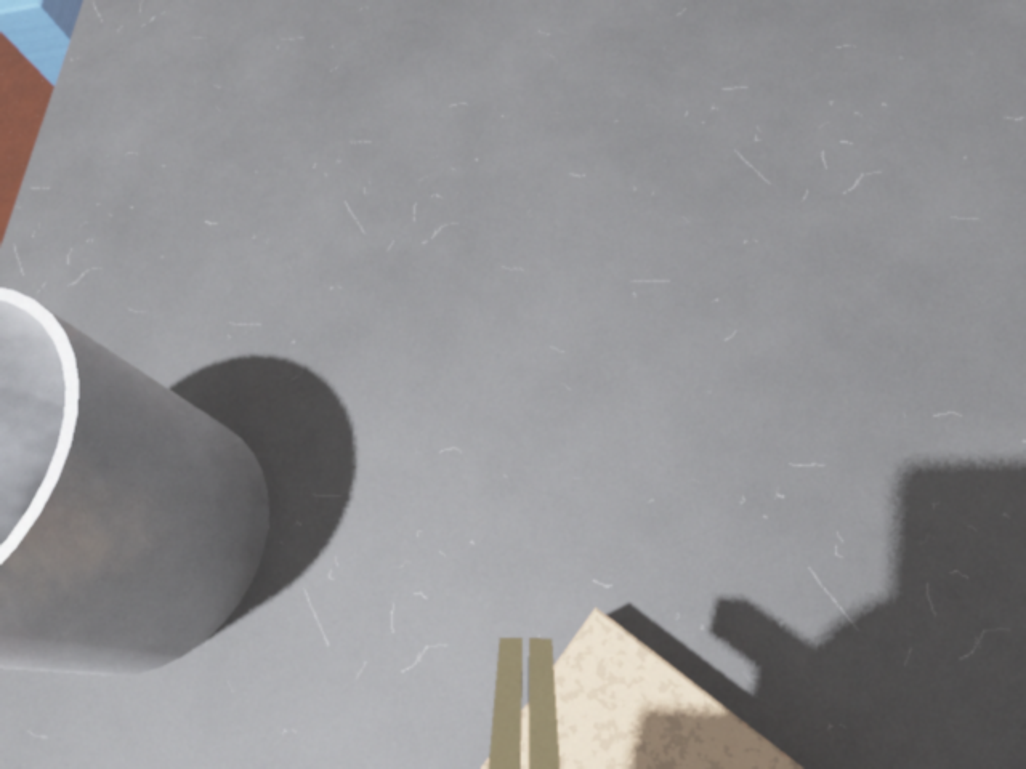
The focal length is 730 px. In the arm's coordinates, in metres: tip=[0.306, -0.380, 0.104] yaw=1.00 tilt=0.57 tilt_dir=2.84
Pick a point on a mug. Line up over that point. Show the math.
Mug: pixel (113, 507)
Spot straight below the gripper: (576, 681)
Error right in the picture ~ -0.108 m
Error up in the picture ~ 0.037 m
Picture right, in the arm's axes = (cos(yaw), sin(yaw)) = (cos(1.00), sin(1.00)) = (0.540, 0.841)
Picture up, in the arm's axes = (-sin(yaw), cos(yaw)) = (-0.841, 0.540)
Move = error right * picture right + error up * picture up = -0.108 * (0.540, 0.841) + 0.037 * (-0.841, 0.540) = (-0.089, -0.071) m
Target = tip + move = (0.306, -0.380) + (-0.089, -0.071) = (0.217, -0.451) m
Distance to move = sqrt((-0.089)**2 + (-0.071)**2) = 0.114 m
Lined up before moving (within 0.02 m)? 0.114 >= 0.02, so no
